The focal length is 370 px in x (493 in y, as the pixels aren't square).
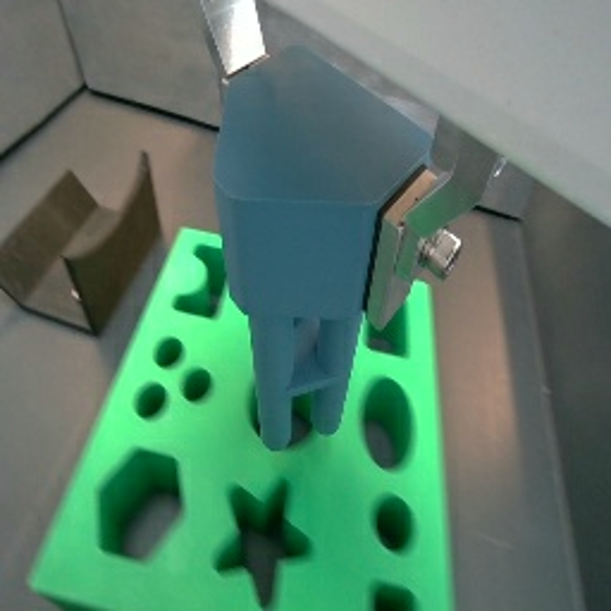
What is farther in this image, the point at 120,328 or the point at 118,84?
the point at 118,84

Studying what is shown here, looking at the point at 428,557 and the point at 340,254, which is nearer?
the point at 340,254

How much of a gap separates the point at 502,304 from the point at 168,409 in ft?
1.13

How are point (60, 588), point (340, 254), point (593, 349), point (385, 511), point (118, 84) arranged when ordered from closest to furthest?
point (340, 254)
point (60, 588)
point (385, 511)
point (593, 349)
point (118, 84)

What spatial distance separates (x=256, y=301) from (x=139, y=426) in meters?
0.15

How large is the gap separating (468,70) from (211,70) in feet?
1.72

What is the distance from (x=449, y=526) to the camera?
27.8 centimetres

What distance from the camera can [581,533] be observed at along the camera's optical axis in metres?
0.28

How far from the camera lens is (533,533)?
0.28 metres

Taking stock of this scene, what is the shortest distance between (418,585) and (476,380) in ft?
0.59

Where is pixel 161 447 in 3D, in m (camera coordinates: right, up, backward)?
(-0.089, -0.069, -0.240)

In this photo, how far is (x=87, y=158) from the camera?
47.1 cm

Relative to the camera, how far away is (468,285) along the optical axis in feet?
1.34

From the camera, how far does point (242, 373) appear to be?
0.893ft

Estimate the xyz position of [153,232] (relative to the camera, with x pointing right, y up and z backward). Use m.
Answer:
(-0.155, 0.059, -0.398)

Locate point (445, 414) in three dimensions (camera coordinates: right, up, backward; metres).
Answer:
(0.129, -0.072, -0.326)

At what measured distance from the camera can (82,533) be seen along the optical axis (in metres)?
0.21

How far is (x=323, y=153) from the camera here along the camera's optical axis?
0.12 m

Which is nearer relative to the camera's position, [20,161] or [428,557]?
[428,557]

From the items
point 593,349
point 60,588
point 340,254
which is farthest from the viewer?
point 593,349

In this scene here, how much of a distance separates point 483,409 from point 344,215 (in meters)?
0.28

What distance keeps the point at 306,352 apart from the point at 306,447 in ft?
0.24

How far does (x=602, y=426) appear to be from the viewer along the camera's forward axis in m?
0.28
